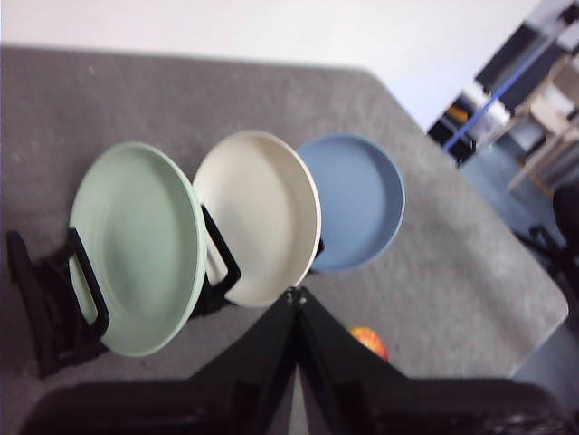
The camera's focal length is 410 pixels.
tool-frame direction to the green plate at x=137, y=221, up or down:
down
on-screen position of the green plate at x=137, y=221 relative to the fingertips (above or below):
above
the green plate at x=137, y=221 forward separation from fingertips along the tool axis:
27 cm
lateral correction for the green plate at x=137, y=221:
left
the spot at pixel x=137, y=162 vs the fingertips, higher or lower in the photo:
higher
